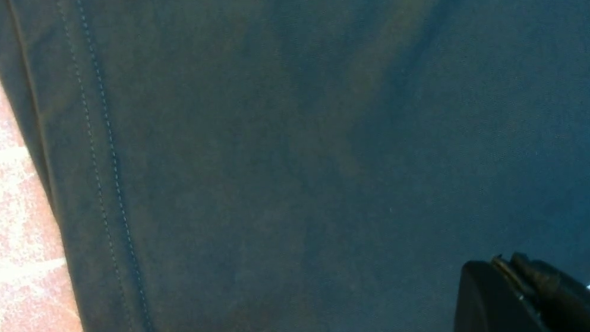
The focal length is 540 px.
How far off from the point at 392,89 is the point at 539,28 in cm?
8.5

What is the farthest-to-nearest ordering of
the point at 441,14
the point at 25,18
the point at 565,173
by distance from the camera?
the point at 565,173, the point at 441,14, the point at 25,18

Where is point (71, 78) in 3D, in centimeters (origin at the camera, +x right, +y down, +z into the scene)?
(-7.7, -3.0, 18.7)

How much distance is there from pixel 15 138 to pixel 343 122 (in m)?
0.121

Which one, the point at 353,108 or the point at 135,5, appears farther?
the point at 353,108

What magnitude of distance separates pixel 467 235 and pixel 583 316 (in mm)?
156

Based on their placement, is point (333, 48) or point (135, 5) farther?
point (333, 48)

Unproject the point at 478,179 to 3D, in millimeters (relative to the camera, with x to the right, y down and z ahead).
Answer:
(85, 6, 247)

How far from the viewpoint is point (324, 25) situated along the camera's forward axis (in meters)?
0.218

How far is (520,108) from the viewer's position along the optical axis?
0.832ft

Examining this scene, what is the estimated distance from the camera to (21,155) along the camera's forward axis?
18.3 centimetres

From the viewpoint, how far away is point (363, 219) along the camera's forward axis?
0.227 meters

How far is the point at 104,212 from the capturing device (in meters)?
0.192

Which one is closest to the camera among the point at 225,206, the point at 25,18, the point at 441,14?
the point at 25,18

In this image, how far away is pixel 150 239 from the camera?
19.7 centimetres

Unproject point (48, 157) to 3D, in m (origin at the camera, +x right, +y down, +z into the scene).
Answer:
(-0.084, -0.003, 0.186)

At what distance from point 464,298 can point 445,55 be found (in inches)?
5.89

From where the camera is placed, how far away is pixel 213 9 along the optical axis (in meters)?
0.203

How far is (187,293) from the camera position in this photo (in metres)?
0.203

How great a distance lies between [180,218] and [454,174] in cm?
12.3

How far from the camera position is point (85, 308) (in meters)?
0.191

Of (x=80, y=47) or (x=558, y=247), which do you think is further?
(x=558, y=247)

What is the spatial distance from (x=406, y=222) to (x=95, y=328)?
5.18 inches
